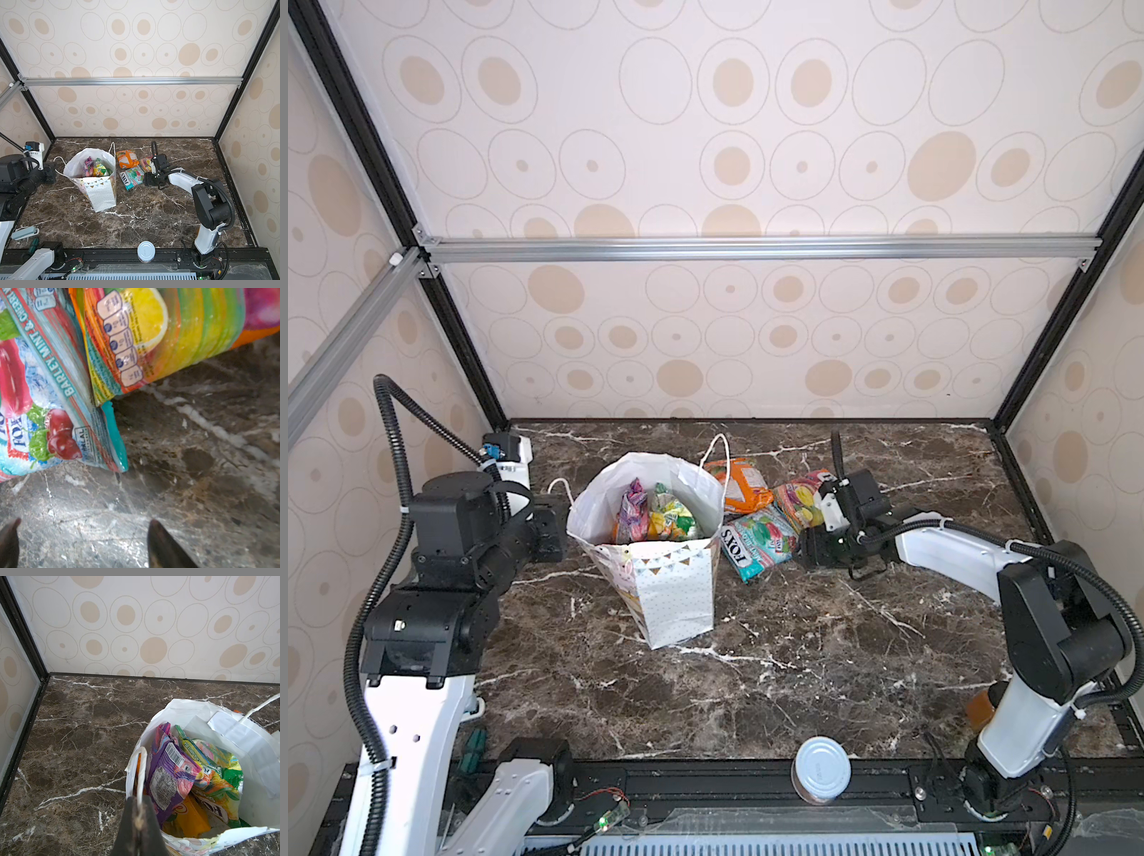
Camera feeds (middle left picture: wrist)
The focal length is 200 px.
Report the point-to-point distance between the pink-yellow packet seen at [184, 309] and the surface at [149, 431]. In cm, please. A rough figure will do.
About 7 centimetres.
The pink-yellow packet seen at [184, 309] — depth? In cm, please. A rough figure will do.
Approximately 8 centimetres.
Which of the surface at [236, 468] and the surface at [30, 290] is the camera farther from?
My answer is the surface at [236, 468].
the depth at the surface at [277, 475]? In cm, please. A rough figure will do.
Depth: 13 centimetres.
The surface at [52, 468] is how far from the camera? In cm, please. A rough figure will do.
Estimated at 14 centimetres.
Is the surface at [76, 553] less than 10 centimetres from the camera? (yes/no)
No.
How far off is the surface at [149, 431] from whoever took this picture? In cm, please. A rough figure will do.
Its depth is about 13 centimetres.
